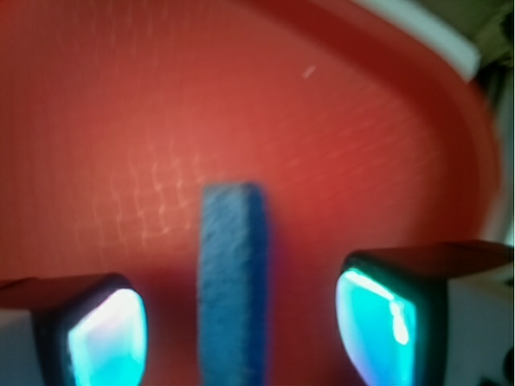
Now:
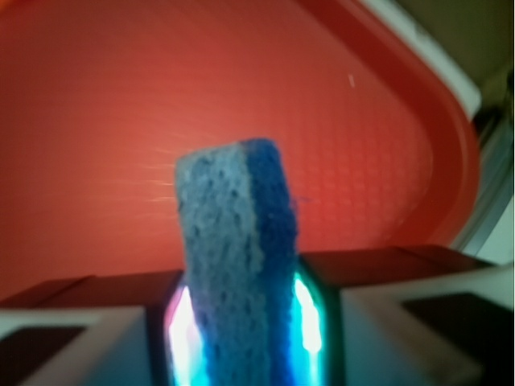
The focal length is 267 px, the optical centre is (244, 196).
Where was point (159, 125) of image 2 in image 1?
[81, 185]
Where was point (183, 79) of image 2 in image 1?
[97, 119]
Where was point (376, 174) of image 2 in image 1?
[366, 188]
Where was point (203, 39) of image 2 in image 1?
[114, 61]
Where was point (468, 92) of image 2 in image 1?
[464, 51]
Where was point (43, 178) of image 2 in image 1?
out of view
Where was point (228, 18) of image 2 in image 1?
[139, 27]
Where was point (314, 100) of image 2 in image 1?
[268, 108]
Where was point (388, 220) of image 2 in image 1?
[392, 243]
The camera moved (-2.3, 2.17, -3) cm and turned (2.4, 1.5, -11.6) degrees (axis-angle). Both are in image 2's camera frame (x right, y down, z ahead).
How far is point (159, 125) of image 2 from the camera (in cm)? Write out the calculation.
In image 1: (81, 185)
Lens distortion: too large to triangulate
Depth by eye ~ 13.0 cm
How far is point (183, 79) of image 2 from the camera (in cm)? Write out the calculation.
In image 1: (97, 119)
Lens distortion: small
With the camera's turn undone = (97, 119) rotated by (-2.4, -1.5, 11.6) degrees = (107, 101)
Shift in x = 107 - 183 = -76 px
Pixels from centre = 107 - 244 = -137 px
Depth = (focal length * move right - pixels from centre * move ahead) / shift = (267 * (-2.3) - (-137) * (-3)) / (-76) = (-614.1 - 411) / (-76) = -1025.1 / (-76) = 13.5 cm
